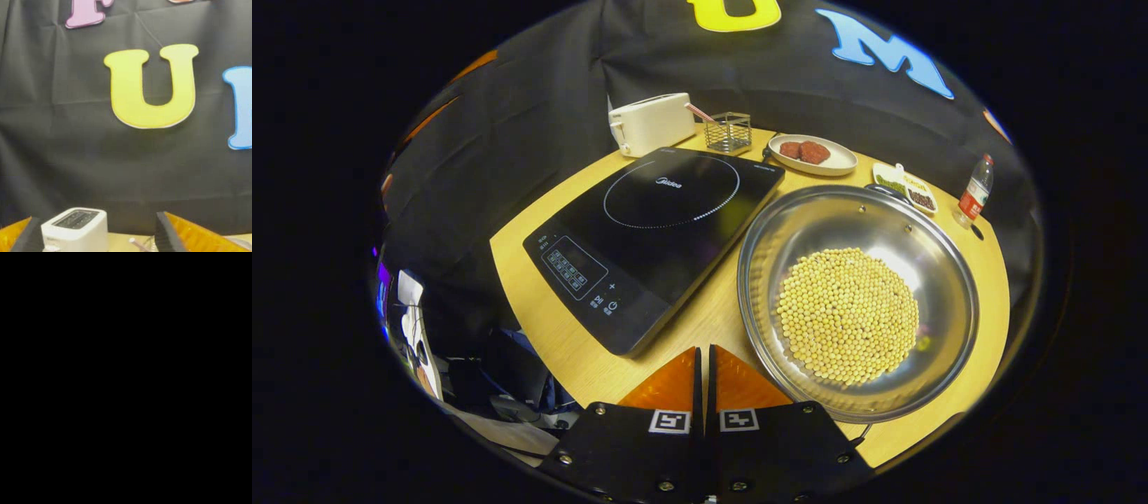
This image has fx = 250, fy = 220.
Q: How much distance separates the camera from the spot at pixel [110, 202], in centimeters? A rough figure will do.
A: 89
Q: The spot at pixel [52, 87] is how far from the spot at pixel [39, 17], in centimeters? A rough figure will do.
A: 47
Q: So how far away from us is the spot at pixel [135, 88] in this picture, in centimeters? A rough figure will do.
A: 90
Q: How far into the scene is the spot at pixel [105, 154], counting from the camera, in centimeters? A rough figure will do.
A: 90
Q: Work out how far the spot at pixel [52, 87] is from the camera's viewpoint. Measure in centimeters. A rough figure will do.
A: 98
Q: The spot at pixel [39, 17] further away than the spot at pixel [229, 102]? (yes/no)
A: Yes.
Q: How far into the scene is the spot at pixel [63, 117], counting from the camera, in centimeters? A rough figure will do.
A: 95
